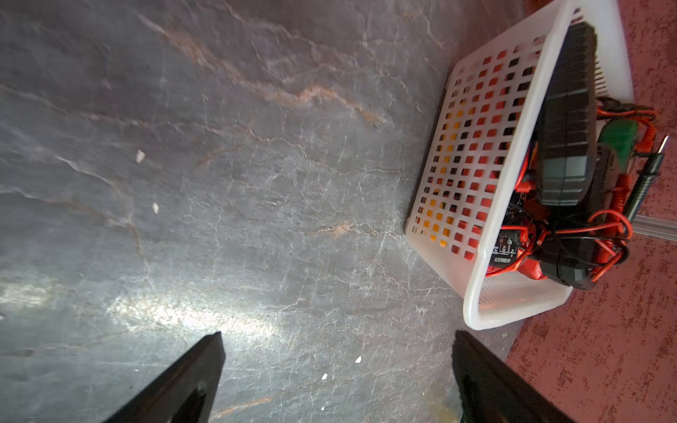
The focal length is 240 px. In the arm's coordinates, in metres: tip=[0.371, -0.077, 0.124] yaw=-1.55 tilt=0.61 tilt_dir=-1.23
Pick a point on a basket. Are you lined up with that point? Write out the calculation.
Basket: at (522, 145)
Spot straight below the gripper: (256, 242)
Offset right in the image ≈ 0.152 m
Offset up in the image ≈ 0.069 m
Image right, in the arm's axes = (cos(yaw), sin(yaw)) = (cos(-1.55), sin(-1.55)) = (0.021, -1.000)
Image up, in the arm's axes = (-sin(yaw), cos(yaw)) = (1.000, 0.021)
Move = offset right × image right + offset up × image up = 0.152 × (0.021, -1.000) + 0.069 × (1.000, 0.021) = (0.072, -0.151) m
New position = tip + move = (0.371, -0.077) + (0.072, -0.151) = (0.443, -0.228) m
Distance to move = √(0.072² + (-0.151)²) = 0.167 m
Lined up (within 0.02 m)? 0.167 ≥ 0.02, so no
